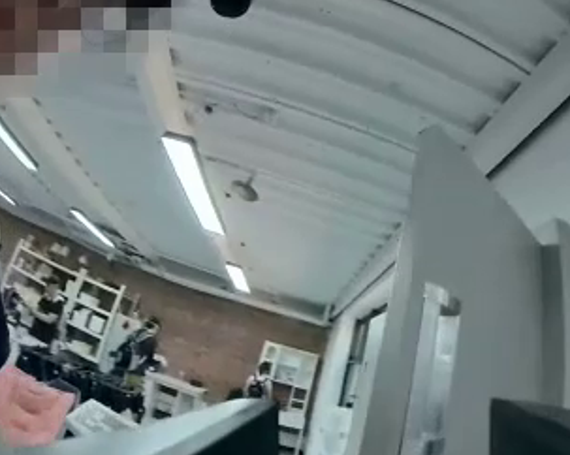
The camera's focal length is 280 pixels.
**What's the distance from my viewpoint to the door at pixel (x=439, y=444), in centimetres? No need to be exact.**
13 cm

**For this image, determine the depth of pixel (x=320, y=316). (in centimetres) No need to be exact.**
510 cm

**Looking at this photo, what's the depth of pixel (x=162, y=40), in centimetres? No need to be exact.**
149 cm

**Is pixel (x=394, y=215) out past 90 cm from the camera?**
Yes

